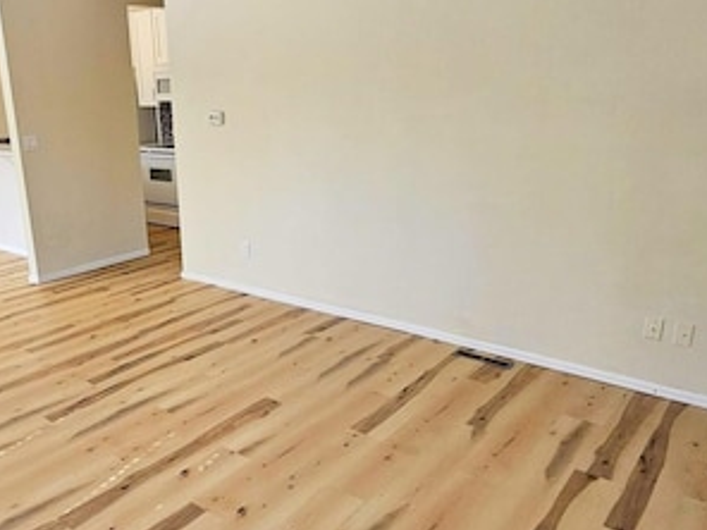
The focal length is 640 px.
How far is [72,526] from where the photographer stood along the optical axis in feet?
6.51

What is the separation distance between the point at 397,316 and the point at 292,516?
5.88 ft

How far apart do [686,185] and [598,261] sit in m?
0.47

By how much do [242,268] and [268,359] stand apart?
3.85 feet

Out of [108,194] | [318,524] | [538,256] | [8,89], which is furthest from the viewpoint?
[108,194]

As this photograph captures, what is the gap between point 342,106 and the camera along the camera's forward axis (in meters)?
3.62

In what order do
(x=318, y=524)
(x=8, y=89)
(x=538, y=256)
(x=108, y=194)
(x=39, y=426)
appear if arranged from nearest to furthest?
(x=318, y=524) → (x=39, y=426) → (x=538, y=256) → (x=8, y=89) → (x=108, y=194)

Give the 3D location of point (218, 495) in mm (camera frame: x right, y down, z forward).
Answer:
(-493, 822, 2191)

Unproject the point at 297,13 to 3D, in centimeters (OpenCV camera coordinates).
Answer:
(-35, -142, 364)

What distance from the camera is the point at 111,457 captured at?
7.82 ft

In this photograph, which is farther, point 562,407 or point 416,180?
point 416,180

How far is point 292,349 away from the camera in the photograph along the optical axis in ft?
11.4

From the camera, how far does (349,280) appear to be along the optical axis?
3882mm

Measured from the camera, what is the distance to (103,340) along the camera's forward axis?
3.51m

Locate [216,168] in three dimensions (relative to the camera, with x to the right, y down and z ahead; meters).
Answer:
(-0.96, -0.65, 4.25)

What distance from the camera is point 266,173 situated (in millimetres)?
4027

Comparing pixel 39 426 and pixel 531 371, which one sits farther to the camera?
pixel 531 371

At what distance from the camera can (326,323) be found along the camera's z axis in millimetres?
3863

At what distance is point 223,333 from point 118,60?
2466 millimetres

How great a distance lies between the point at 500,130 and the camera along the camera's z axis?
3197 mm

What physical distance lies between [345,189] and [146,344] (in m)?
1.45

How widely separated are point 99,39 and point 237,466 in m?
3.62

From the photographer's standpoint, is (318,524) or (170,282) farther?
(170,282)
